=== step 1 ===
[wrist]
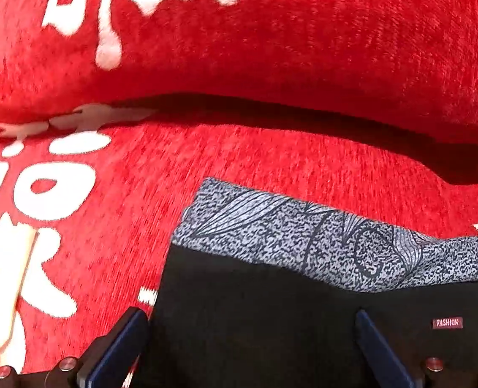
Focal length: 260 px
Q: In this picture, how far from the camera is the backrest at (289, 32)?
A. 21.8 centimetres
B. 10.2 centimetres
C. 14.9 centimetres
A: C. 14.9 centimetres
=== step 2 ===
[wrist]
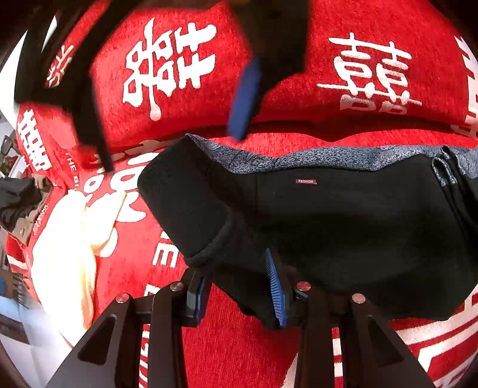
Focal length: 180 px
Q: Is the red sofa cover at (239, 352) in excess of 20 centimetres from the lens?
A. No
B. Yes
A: A. No
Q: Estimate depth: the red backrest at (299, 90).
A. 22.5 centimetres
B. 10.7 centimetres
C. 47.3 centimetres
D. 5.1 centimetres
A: A. 22.5 centimetres
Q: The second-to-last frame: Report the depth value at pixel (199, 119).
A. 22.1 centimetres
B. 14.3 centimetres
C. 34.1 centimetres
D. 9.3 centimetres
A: A. 22.1 centimetres
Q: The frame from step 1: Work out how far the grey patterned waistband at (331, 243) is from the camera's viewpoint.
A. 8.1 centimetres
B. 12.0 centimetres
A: B. 12.0 centimetres
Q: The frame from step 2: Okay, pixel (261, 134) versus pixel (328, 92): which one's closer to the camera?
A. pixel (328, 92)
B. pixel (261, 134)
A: A. pixel (328, 92)
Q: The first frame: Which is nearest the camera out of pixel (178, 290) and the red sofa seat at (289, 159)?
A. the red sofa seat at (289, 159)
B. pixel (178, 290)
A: B. pixel (178, 290)
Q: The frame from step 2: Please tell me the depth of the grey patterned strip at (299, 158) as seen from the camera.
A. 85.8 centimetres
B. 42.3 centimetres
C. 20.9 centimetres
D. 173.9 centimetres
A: C. 20.9 centimetres
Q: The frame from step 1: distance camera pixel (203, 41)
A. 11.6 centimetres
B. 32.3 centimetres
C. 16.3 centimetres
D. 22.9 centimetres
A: C. 16.3 centimetres
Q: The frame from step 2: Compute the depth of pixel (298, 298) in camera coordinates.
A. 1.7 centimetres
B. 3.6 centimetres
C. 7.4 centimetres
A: C. 7.4 centimetres
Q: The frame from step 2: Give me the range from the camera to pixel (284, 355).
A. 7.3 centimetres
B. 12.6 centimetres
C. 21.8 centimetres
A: B. 12.6 centimetres
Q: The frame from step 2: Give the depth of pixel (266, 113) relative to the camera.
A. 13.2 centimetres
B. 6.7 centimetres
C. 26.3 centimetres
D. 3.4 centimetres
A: C. 26.3 centimetres
